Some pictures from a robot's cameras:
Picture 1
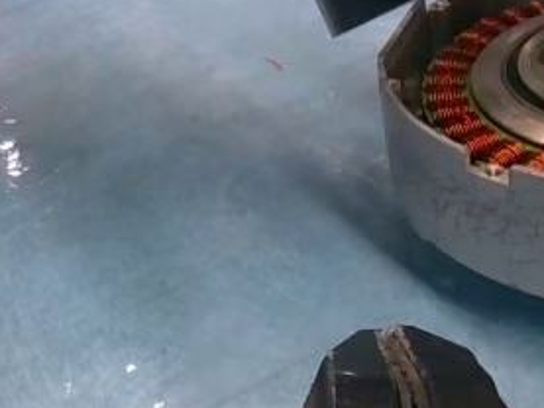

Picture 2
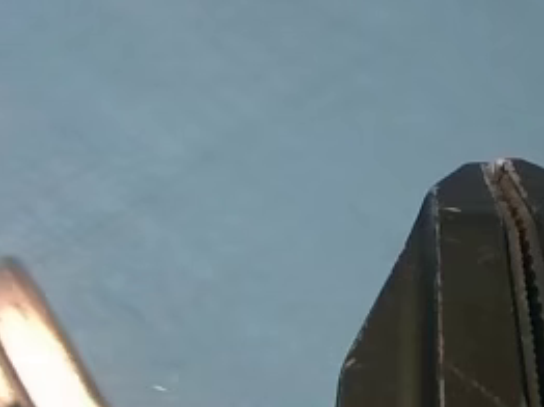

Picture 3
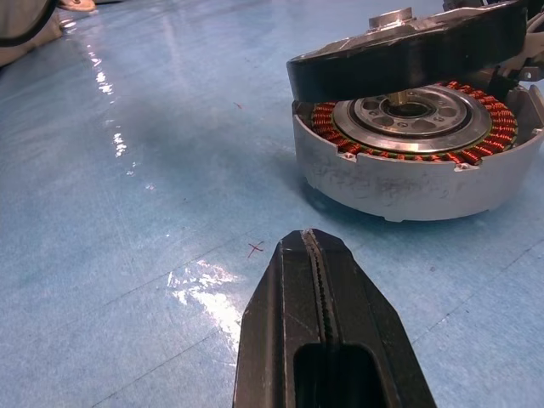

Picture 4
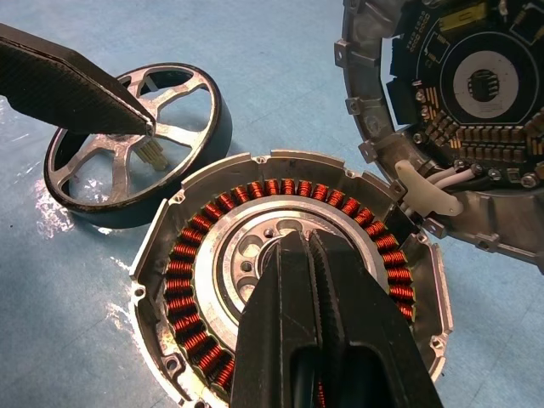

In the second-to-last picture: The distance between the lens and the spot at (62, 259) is 147 mm.
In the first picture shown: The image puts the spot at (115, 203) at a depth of 202 mm.
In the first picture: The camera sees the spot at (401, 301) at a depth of 152 mm.
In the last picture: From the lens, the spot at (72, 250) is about 144 mm away.
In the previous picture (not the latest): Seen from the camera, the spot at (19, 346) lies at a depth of 118 mm.
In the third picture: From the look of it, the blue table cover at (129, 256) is 143 mm from the camera.
